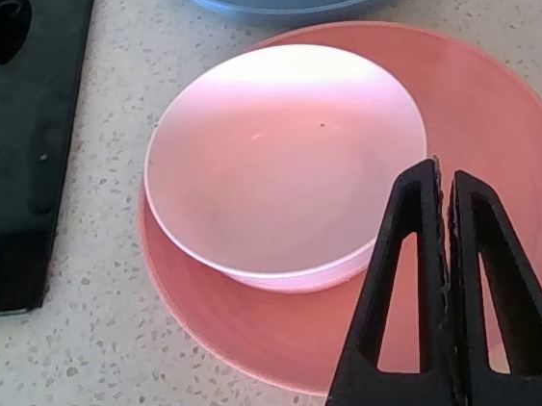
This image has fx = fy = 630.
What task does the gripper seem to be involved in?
Handling or stacking dishes
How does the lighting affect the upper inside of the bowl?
It looks bright and washed out
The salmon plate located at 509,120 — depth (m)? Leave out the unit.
0.304
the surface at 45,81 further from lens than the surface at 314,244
yes
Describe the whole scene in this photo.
A pale pink bowl sits on a larger salmon-pink dish on a light speckled countertop. A black two-fingered gripper reaches in from the lower right. Part of a blue item shows at the top, and a shiny black surface lies along the left edge.
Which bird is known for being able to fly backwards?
The hummingbird
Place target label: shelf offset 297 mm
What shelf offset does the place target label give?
297 mm
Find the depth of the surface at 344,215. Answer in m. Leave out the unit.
0.287
